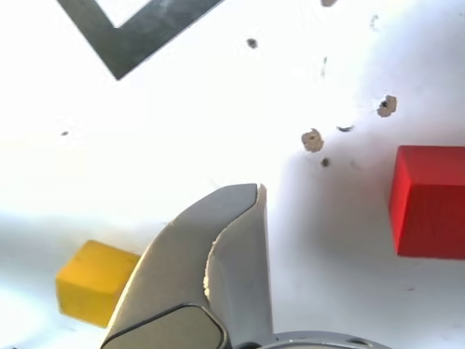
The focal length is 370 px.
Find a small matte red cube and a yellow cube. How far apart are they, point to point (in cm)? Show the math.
Small matte red cube: pixel (449, 193), depth ≈ 14.7 cm
Yellow cube: pixel (91, 282), depth ≈ 23.7 cm
Difference across the image ≈ 19.5 cm
Depth difference = 23.7 − 14.7 = 9.0 cm
Total distance = √(difference across the image² + depth difference²) = √(19.5² + 9.0²) = 21.5 cm
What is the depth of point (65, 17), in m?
0.177
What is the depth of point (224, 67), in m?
0.176
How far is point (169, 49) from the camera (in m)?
0.176
